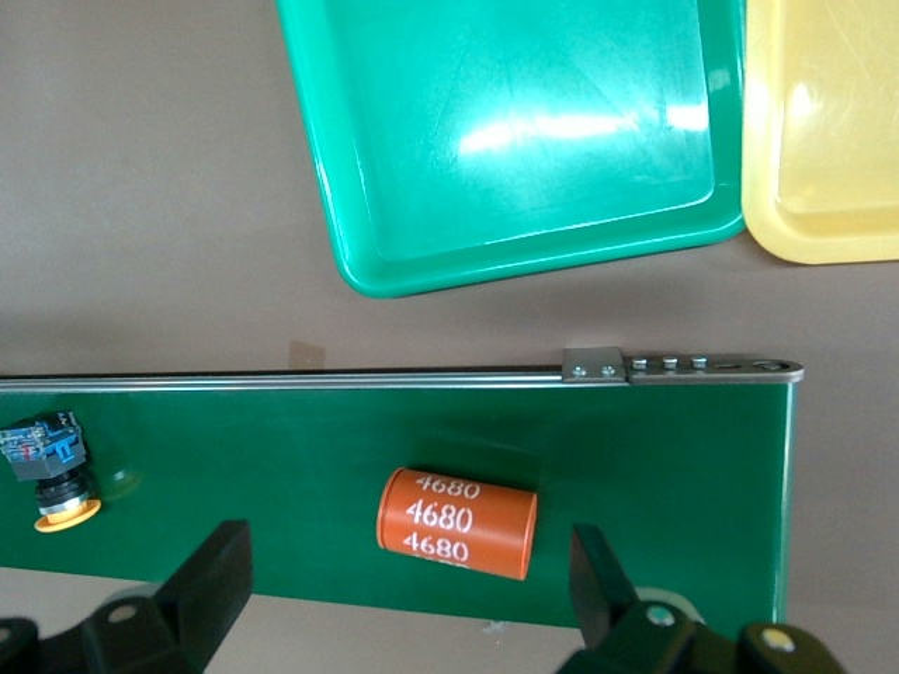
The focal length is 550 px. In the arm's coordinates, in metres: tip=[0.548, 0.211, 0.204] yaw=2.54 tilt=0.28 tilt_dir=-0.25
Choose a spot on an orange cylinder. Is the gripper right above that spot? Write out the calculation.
Orange cylinder: pixel (451, 520)
Where the gripper would land: (499, 395)
Offset right in the image ≈ -0.021 m
Offset up in the image ≈ -0.062 m
Image right, in the arm's axes = (cos(yaw), sin(yaw)) = (cos(2.54), sin(2.54)) = (-0.824, 0.566)
Image up, in the arm's axes = (-sin(yaw), cos(yaw)) = (-0.566, -0.824)
Move = offset right * image right + offset up * image up = -0.021 * (-0.824, 0.566) + (-0.062) * (-0.566, -0.824) = (0.052, 0.039) m
New position = tip + move = (0.548, 0.211) + (0.052, 0.039) = (0.600, 0.250) m
Length of the move = sqrt(0.052^2 + 0.039^2) = 0.065 m
Lined up (within 0.02 m)? 0.065 >= 0.02, so no
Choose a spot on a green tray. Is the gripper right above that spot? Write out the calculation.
Green tray: pixel (495, 139)
Where the gripper would land: (499, 395)
Offset right in the image ≈ -0.015 m
Offset up in the image ≈ 0.142 m
Image right, in the arm's axes = (cos(yaw), sin(yaw)) = (cos(2.54), sin(2.54)) = (-0.824, 0.566)
Image up, in the arm's axes = (-sin(yaw), cos(yaw)) = (-0.566, -0.824)
Move = offset right * image right + offset up * image up = -0.015 * (-0.824, 0.566) + 0.142 * (-0.566, -0.824) = (-0.068, -0.125) m
New position = tip + move = (0.548, 0.211) + (-0.068, -0.125) = (0.480, 0.086) m
Length of the move = sqrt((-0.068)^2 + (-0.125)^2) = 0.142 m
Lined up (within 0.02 m)? 0.142 >= 0.02, so no
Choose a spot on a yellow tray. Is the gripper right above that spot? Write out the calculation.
Yellow tray: pixel (822, 56)
Where the gripper would land: (499, 395)
Offset right in the image ≈ 0.157 m
Offset up in the image ≈ 0.176 m
Image right, in the arm's axes = (cos(yaw), sin(yaw)) = (cos(2.54), sin(2.54)) = (-0.824, 0.566)
Image up, in the arm's axes = (-sin(yaw), cos(yaw)) = (-0.566, -0.824)
Move = offset right * image right + offset up * image up = 0.157 * (-0.824, 0.566) + 0.176 * (-0.566, -0.824) = (-0.229, -0.056) m
New position = tip + move = (0.548, 0.211) + (-0.229, -0.056) = (0.319, 0.155) m
Length of the move = sqrt((-0.229)^2 + (-0.056)^2) = 0.236 m
Lined up (within 0.02 m)? 0.236 >= 0.02, so no
